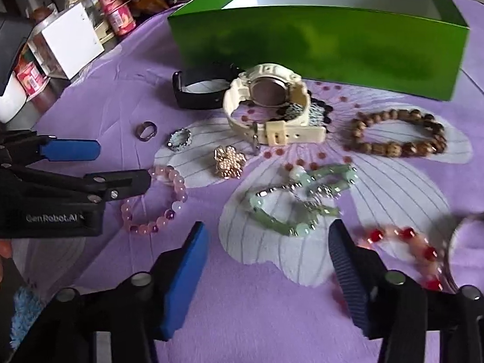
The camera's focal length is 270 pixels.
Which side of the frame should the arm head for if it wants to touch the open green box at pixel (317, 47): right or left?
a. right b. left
a.
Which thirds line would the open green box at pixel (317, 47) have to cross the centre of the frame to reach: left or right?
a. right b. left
b.
